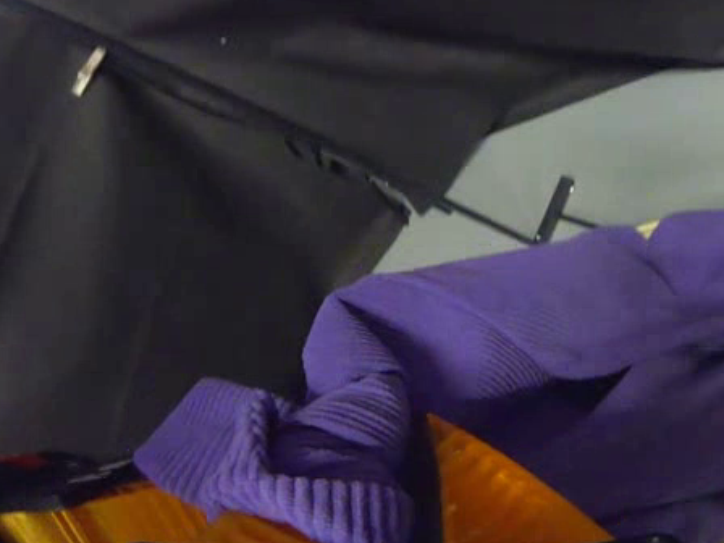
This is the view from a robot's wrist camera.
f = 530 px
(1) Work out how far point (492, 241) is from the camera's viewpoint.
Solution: It's 113.5 cm away.
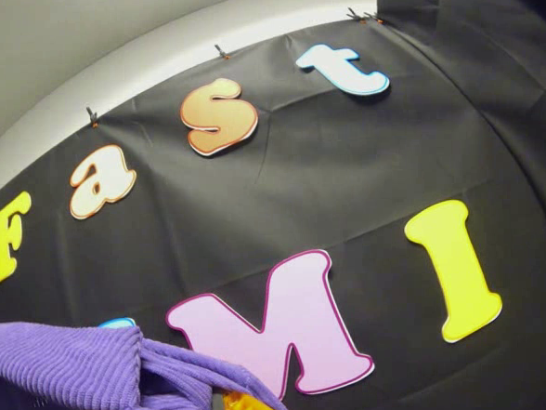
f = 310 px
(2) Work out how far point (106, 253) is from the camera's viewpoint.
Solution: It's 60.3 cm away.
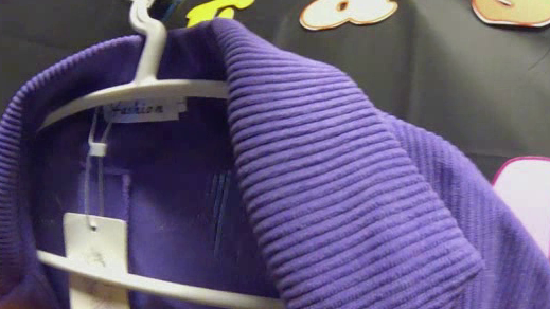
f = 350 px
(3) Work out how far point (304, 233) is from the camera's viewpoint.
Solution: It's 9.3 cm away.
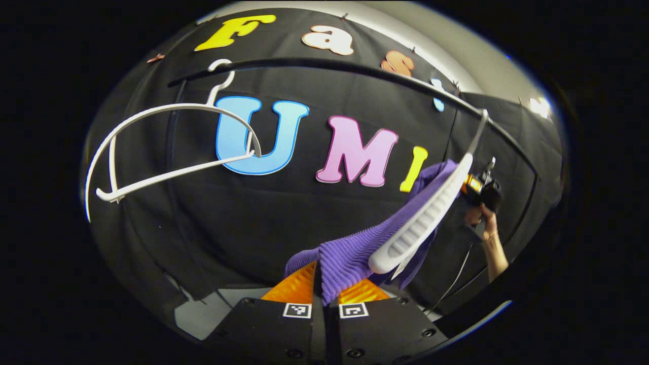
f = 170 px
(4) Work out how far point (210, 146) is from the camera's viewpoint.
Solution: It's 43.8 cm away.
